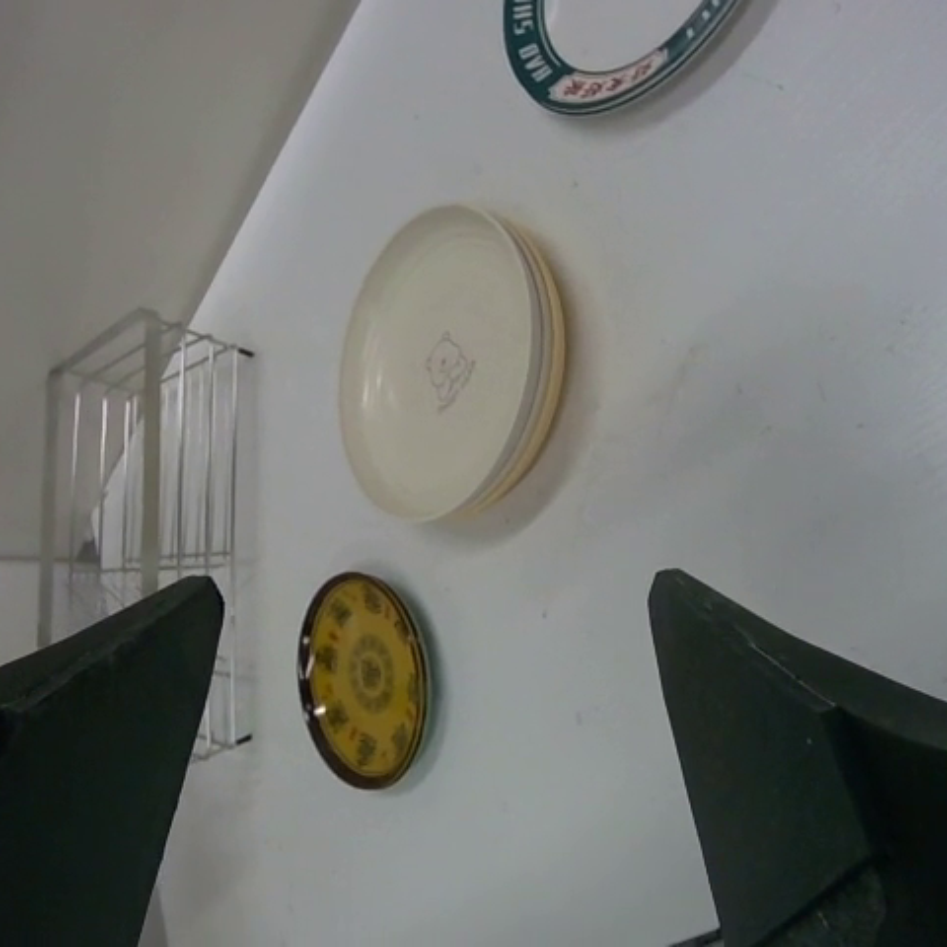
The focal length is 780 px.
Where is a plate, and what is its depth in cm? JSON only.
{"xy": [362, 650], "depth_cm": 56.8}
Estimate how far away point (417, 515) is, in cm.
49.8
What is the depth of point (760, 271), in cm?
36.4
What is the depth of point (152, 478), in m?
0.636
